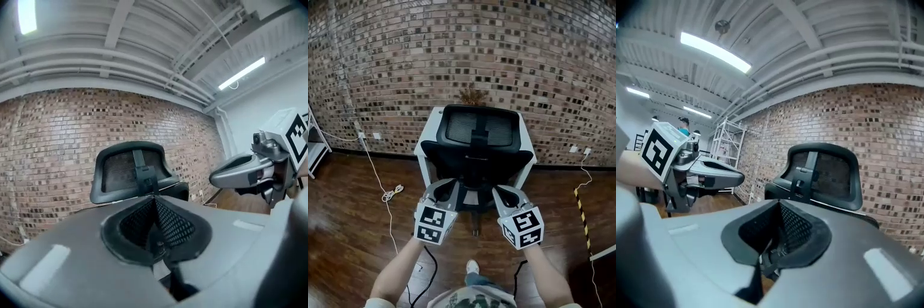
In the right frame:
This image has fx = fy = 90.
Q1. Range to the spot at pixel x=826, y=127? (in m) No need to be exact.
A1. 1.02 metres

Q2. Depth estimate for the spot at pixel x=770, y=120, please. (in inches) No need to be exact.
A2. 74 inches

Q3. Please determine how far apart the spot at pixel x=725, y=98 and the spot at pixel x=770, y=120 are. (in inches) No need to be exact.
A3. 98 inches

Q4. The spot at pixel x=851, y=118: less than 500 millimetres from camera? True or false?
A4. false

